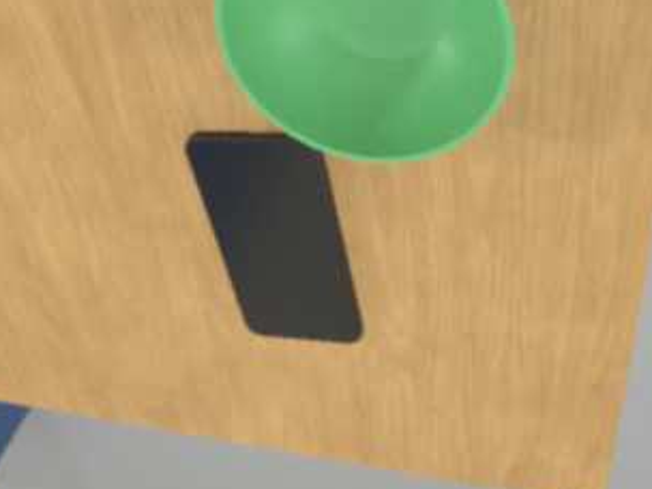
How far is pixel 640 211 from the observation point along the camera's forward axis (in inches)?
16.41

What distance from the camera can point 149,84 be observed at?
0.442 meters

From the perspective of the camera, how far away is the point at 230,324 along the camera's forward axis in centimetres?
56.2

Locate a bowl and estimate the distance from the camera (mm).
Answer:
[365,26], 381 mm

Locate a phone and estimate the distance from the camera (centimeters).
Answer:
[277,232], 48.0 centimeters

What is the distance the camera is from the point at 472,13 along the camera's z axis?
355mm

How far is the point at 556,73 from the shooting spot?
37.7 cm
